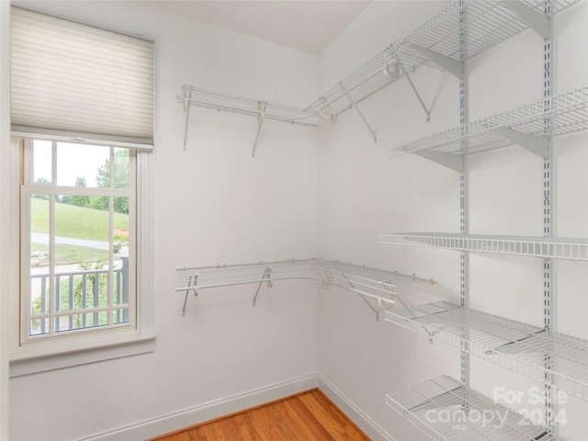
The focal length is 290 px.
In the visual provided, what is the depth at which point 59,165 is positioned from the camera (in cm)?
175

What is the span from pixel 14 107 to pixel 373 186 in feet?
6.61

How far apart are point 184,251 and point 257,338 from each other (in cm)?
85

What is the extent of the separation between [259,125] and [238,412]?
2068 mm

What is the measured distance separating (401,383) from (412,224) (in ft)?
2.90

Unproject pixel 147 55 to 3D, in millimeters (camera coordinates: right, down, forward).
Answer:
(-922, -1037, 1826)

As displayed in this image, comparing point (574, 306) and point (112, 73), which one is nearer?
point (574, 306)

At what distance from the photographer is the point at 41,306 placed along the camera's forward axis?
67.5 inches

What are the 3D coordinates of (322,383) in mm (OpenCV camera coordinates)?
(224, 1302, 2318)

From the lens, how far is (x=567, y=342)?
3.06ft

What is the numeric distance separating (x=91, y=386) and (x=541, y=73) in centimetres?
266

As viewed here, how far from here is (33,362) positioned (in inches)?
62.7

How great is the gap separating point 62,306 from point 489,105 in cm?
249

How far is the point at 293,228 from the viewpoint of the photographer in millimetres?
2312

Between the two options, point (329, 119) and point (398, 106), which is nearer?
point (398, 106)

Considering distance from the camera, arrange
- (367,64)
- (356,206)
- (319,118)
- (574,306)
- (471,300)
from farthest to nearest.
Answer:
(319,118) → (356,206) → (367,64) → (471,300) → (574,306)

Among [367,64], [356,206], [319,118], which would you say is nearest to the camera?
[367,64]

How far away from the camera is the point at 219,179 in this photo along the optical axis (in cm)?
206

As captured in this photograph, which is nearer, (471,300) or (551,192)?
(551,192)

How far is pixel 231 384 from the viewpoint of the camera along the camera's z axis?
209cm

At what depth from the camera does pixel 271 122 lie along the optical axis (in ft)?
7.27

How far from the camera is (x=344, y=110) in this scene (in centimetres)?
207

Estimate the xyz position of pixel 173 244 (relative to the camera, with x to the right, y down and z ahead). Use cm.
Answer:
(-80, 16, 192)
